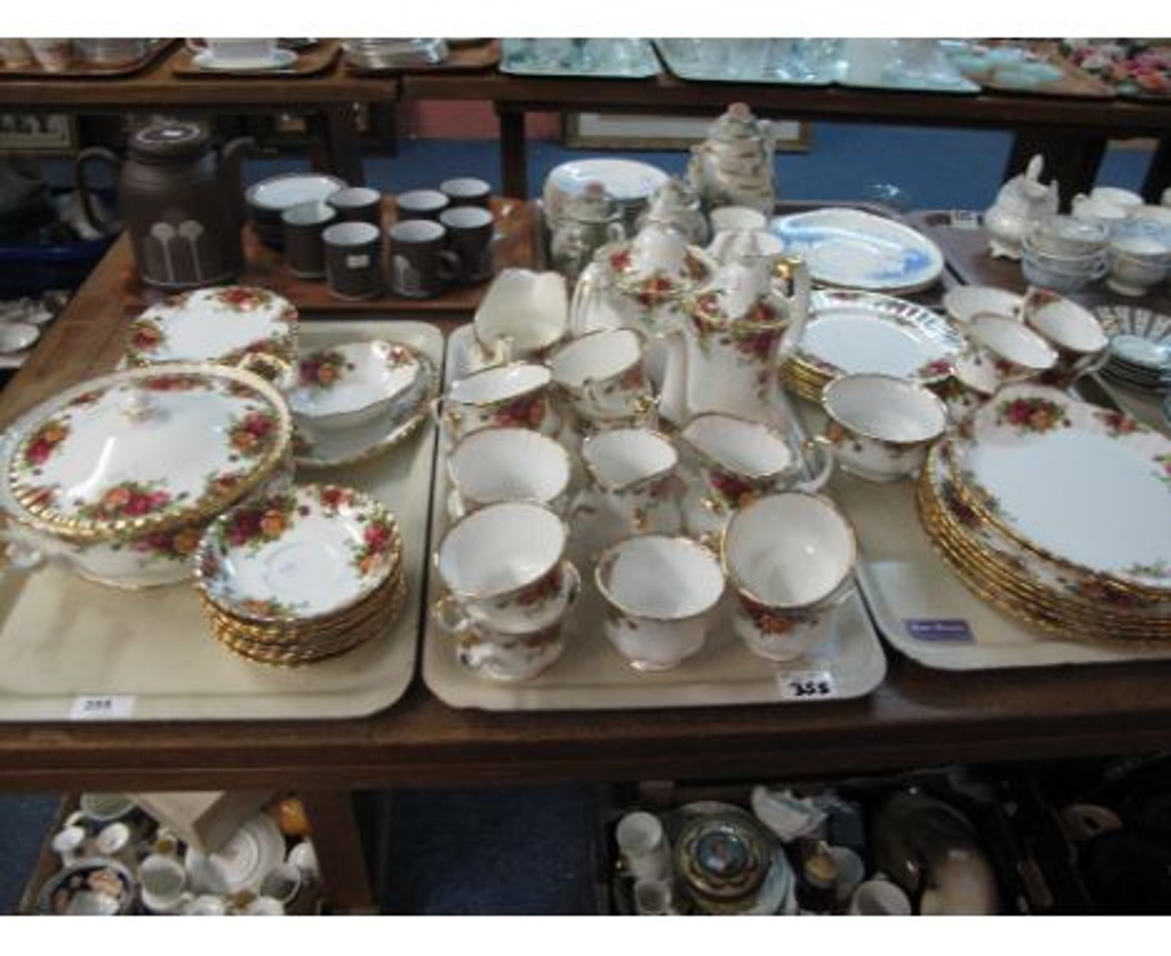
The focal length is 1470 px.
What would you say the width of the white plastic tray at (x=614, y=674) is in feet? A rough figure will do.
1 ft
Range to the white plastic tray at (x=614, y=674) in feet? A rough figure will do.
About 3 ft.
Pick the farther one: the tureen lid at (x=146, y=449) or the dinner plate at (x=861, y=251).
The dinner plate, it's more distant.
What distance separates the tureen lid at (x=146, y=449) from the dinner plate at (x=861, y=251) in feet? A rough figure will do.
3 ft
